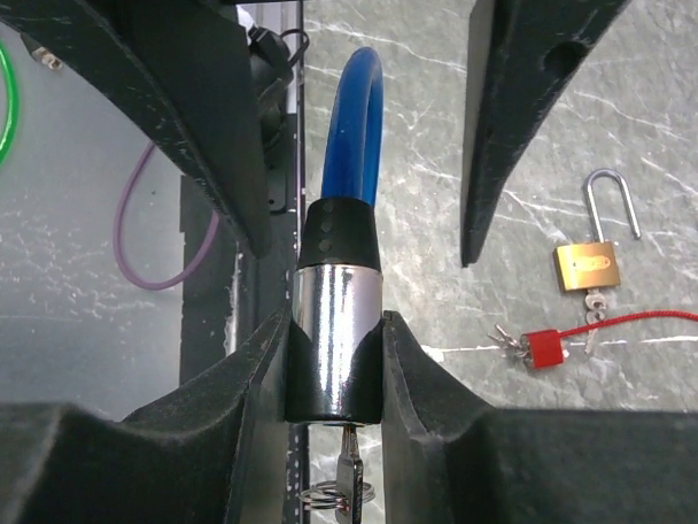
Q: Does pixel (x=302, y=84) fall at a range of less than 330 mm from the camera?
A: No
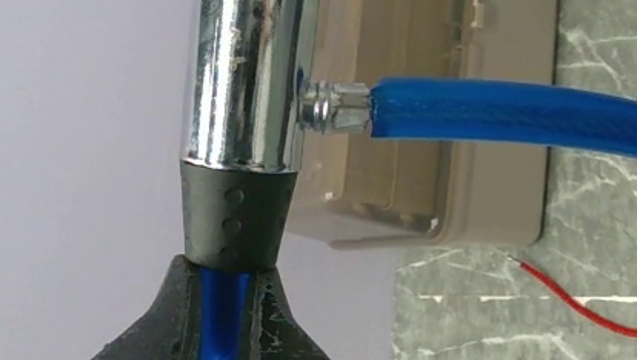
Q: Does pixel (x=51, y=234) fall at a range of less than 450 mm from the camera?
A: No
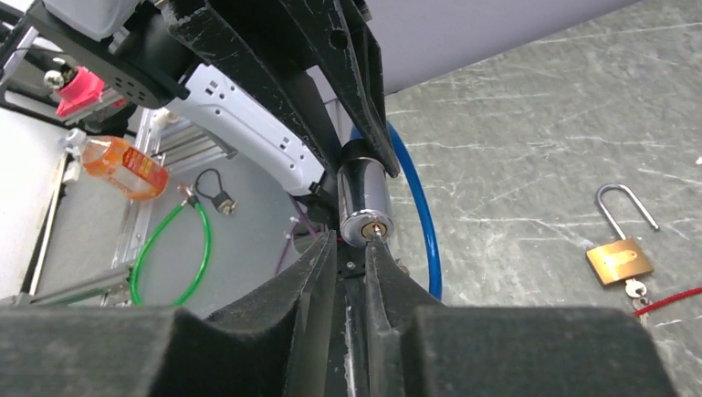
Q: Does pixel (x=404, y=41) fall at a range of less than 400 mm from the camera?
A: No
